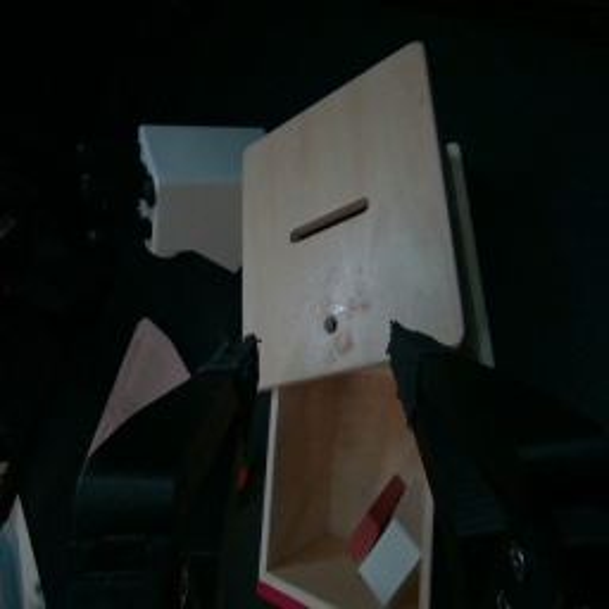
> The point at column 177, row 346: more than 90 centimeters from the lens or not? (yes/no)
No.
